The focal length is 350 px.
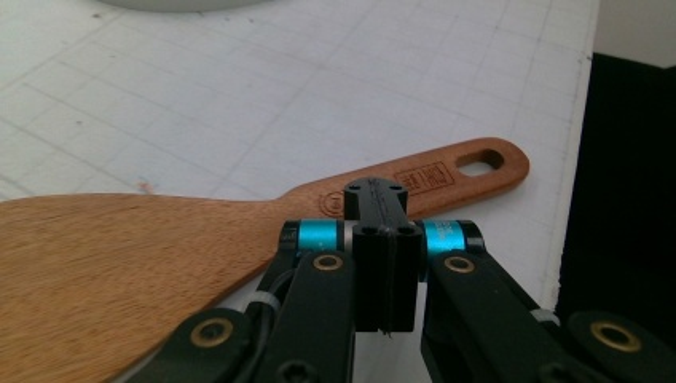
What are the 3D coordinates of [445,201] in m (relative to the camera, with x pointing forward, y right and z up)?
(0.110, 0.035, -0.004)

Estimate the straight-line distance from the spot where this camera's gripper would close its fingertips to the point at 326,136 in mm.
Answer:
47

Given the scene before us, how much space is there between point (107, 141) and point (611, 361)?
0.169 m

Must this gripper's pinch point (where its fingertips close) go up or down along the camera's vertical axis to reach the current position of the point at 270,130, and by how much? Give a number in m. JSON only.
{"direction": "up", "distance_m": 0.032}

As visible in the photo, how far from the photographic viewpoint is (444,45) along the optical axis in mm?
185

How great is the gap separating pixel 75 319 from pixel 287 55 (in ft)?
0.472

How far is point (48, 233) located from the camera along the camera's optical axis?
97mm

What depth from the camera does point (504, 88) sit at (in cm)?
16.6

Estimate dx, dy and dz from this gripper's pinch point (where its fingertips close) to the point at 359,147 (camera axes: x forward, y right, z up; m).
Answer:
(0.030, -0.001, 0.024)

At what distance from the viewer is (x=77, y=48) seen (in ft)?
0.586

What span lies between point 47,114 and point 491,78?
206 millimetres

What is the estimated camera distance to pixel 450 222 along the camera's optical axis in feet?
0.255

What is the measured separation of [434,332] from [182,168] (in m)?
0.111

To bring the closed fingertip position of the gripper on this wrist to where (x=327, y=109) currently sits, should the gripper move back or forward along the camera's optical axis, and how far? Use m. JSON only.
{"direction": "forward", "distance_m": 0.043}

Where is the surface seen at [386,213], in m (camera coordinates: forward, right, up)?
(0.081, 0.012, -0.005)

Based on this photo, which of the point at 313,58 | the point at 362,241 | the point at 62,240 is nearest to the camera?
the point at 362,241

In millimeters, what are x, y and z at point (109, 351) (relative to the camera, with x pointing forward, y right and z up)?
(81, -54, -38)

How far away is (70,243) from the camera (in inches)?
3.76

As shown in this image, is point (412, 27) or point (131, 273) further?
point (412, 27)

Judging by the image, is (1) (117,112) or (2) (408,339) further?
(1) (117,112)

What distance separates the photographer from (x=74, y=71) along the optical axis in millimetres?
168

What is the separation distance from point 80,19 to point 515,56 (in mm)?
242

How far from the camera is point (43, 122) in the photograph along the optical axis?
0.148m

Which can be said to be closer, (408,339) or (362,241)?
(362,241)

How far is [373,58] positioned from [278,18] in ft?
0.211

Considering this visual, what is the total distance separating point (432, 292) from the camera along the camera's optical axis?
6.6cm

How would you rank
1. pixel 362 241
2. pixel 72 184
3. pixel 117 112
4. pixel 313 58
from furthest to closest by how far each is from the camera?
pixel 313 58 > pixel 117 112 > pixel 72 184 > pixel 362 241
